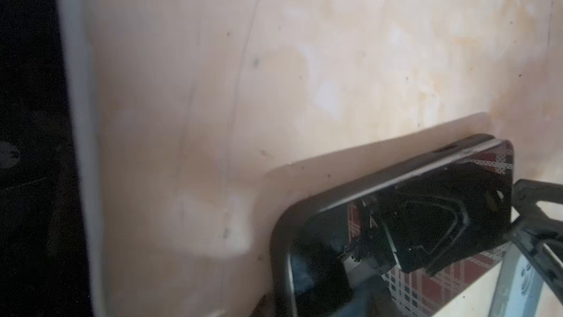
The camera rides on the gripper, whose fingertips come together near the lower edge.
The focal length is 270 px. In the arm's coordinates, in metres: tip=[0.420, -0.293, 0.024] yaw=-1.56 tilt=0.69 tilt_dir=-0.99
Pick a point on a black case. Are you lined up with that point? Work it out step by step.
Black case: pixel (278, 242)
Where the gripper would land if it went straight down: (317, 309)
Gap right in the picture ~ -0.012 m
Gap up in the picture ~ 0.024 m
Picture right, in the arm's axes = (cos(yaw), sin(yaw)) = (cos(-1.56), sin(-1.56)) = (0.011, -1.000)
Picture up, in the arm's axes = (-sin(yaw), cos(yaw)) = (1.000, 0.011)
Move = gap right * picture right + gap up * picture up = -0.012 * (0.011, -1.000) + 0.024 * (1.000, 0.011) = (0.024, 0.012) m
New position = tip + move = (0.420, -0.293) + (0.024, 0.012) = (0.444, -0.281) m
Length of the move = sqrt(0.024**2 + 0.012**2) = 0.027 m
Lined up (within 0.02 m)? 0.027 >= 0.02, so no
